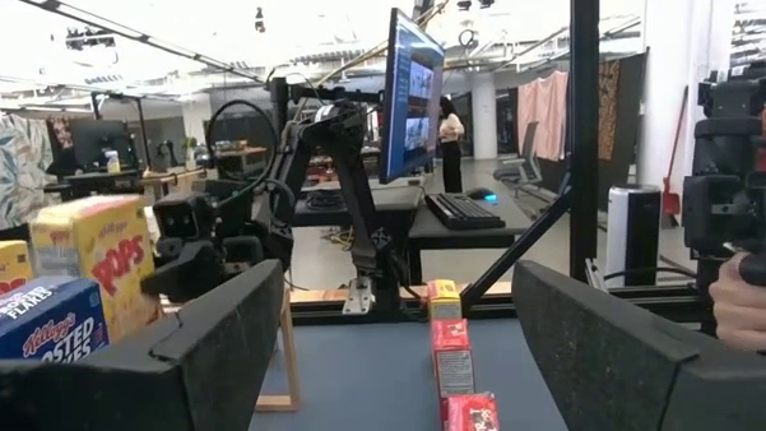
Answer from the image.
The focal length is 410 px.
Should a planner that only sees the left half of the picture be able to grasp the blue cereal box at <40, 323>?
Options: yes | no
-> yes
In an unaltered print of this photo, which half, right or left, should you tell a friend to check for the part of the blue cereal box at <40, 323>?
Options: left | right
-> left
